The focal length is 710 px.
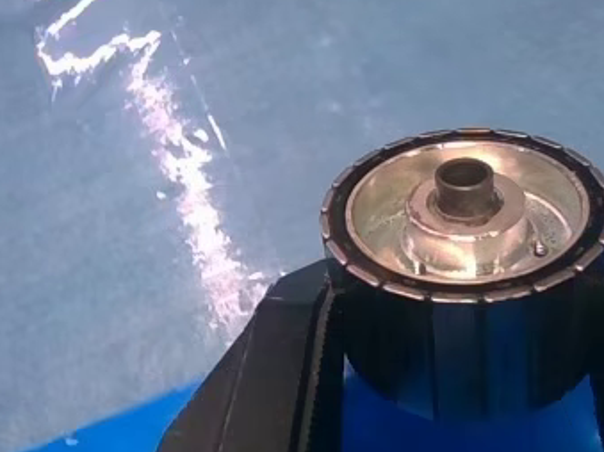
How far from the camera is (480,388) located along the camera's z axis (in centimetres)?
8.3

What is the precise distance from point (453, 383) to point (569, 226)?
0.078 feet

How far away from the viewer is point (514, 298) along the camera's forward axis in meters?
0.07

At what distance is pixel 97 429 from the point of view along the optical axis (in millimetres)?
107

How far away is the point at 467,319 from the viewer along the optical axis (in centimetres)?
7.7

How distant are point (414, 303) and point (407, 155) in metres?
0.03

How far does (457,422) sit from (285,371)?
28 millimetres

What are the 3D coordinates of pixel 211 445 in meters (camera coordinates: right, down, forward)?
(-0.008, 0.020, 0.066)

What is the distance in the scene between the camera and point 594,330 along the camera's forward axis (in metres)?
0.08

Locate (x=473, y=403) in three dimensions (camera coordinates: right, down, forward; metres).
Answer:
(0.021, 0.021, 0.085)

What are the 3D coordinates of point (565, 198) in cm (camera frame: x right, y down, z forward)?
(3.4, -0.4, 8.9)

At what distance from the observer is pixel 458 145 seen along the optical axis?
10.1cm

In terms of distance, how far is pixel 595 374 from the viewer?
0.09m

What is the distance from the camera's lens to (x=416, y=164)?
0.327ft

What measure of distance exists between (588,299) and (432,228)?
2.0 cm

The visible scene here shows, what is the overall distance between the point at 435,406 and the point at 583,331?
0.80 inches

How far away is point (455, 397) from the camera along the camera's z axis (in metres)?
0.09
